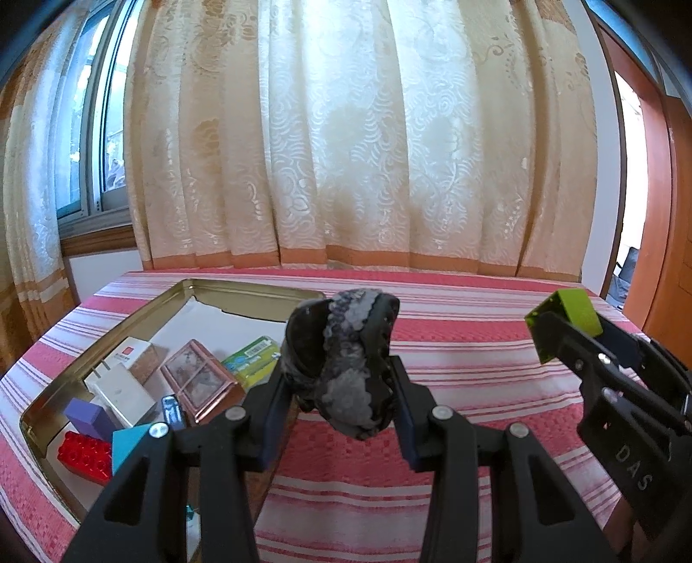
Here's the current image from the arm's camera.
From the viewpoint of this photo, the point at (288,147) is 36.6 centimetres away.
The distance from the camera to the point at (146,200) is 41.4 centimetres.
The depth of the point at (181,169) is 38.2 centimetres.
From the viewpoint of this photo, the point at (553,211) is 40.7 centimetres away.
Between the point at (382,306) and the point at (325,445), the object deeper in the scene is the point at (325,445).
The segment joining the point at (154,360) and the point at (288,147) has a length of 35.4 centimetres.
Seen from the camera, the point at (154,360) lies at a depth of 21.0 centimetres.
